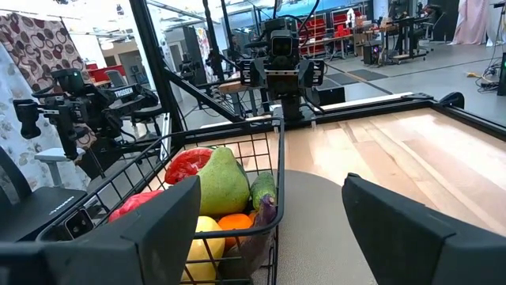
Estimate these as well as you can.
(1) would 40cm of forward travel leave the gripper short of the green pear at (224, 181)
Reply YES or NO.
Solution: NO
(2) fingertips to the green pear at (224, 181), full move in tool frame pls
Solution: 51mm to the left / 111mm down / 198mm forward
